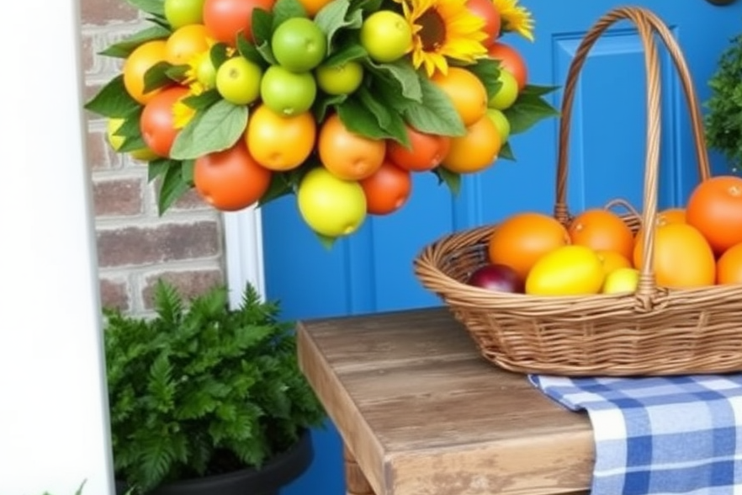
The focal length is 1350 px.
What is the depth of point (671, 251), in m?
1.302
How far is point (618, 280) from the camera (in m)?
1.280
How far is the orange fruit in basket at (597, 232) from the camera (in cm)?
140.3
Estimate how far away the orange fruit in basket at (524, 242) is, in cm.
140.0
